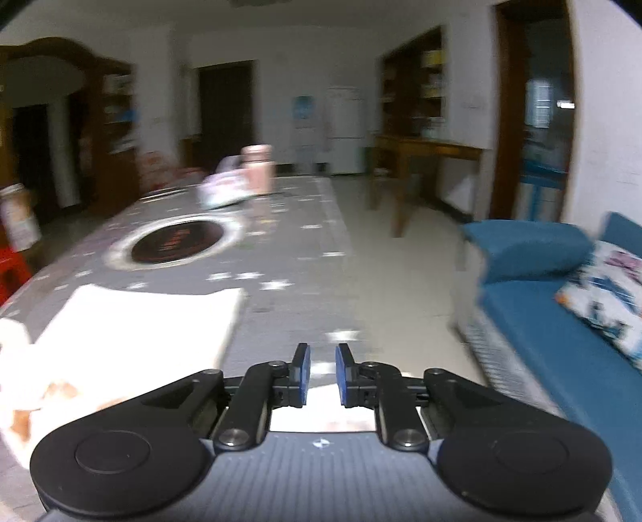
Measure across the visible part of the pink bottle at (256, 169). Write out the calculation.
Real size ≈ 8.7 cm
Endpoints: (244, 170), (274, 168)
Size in the image = √((274 − 244)² + (170 − 168)²) = 30 px
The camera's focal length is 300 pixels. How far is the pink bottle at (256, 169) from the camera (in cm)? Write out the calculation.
Distance = focal length × real size ÷ size in the image = 300 × 8.7 ÷ 30 = 87.0 cm
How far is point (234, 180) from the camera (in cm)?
76.3
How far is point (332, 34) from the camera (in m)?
3.616
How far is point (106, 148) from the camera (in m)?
2.778
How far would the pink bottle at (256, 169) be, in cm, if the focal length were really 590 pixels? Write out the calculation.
Distance = focal length × real size ÷ size in the image = 590 × 8.7 ÷ 30 = 171.1 cm
